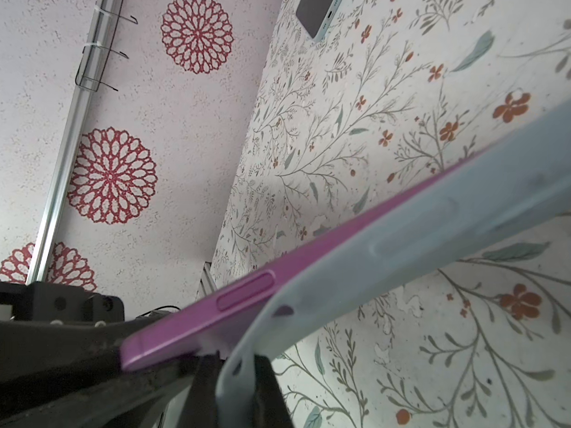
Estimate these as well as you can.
Which sits in front relative to the camera, the point at column 526, row 327 or the point at column 156, row 362?
The nearer one is the point at column 156, row 362.
Of the point at column 375, row 52 and the point at column 451, row 107, which lies nearer to the camera?
It looks like the point at column 451, row 107 is nearer.
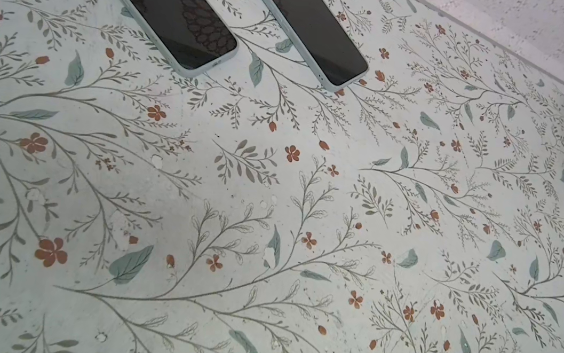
Which sits in front relative to the camera, the point at column 303, row 157 or the point at column 528, row 85?
The nearer one is the point at column 303, row 157.
Of the point at column 412, row 19 and the point at column 184, row 98, which lies nearer to the camera?
It looks like the point at column 184, row 98 is nearer.
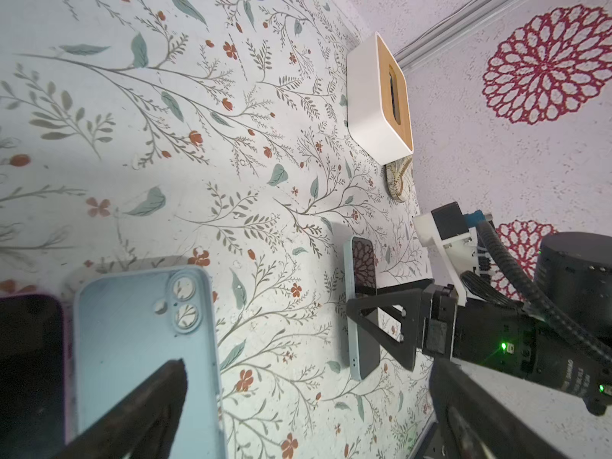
Which sits in front relative to the camera, the point at column 437, row 337 or the point at column 186, row 363?
The nearer one is the point at column 186, row 363.
Of the point at column 518, row 323 and the point at column 459, row 234, which lies nearer to the camera?
It looks like the point at column 518, row 323 is nearer.
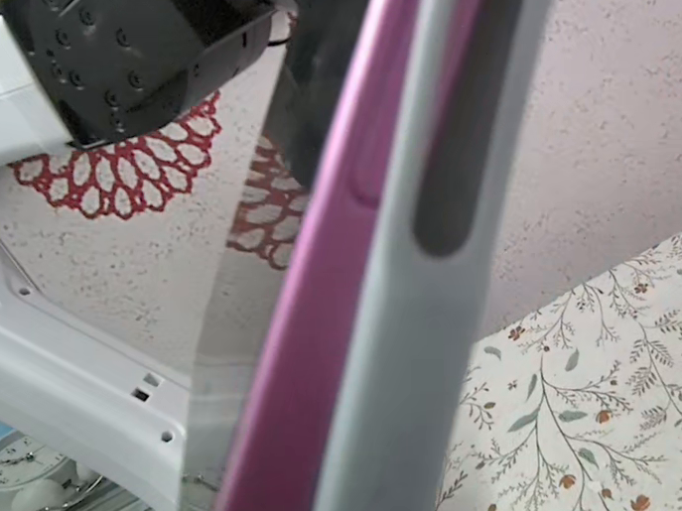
Which sits in front relative to the camera, the point at column 56, row 48 or the point at column 523, row 244?
The nearer one is the point at column 56, row 48.
Of the point at column 564, row 59 and the point at column 461, row 469, which lies nearer to the camera?
It looks like the point at column 461, row 469 is nearer.
